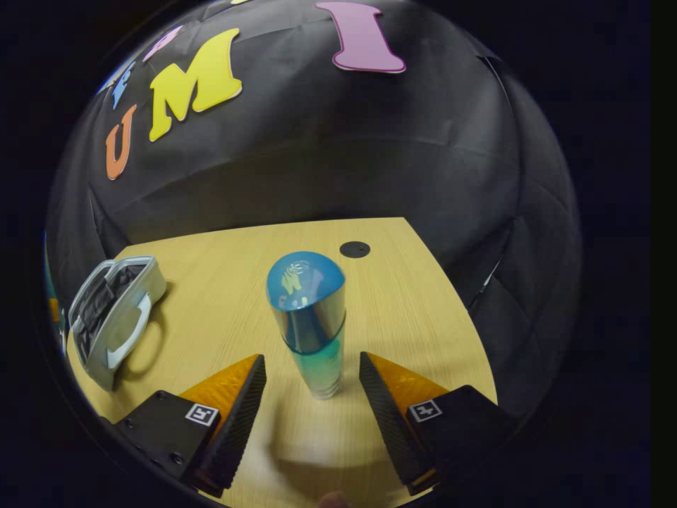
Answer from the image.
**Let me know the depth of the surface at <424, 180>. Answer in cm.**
Seen from the camera, the surface at <424, 180> lies at a depth of 57.4 cm.

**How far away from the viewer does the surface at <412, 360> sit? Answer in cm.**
The camera is separated from the surface at <412, 360> by 23.1 cm.

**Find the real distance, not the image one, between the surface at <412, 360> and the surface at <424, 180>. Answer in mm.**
The 3D distance between the surface at <412, 360> and the surface at <424, 180> comes to 521 mm.

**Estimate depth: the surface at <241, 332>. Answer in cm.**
In this image, the depth of the surface at <241, 332> is roughly 27.7 cm.

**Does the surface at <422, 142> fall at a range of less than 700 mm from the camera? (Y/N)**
Y

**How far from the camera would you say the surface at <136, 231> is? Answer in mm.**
The range from the camera to the surface at <136, 231> is 613 mm.

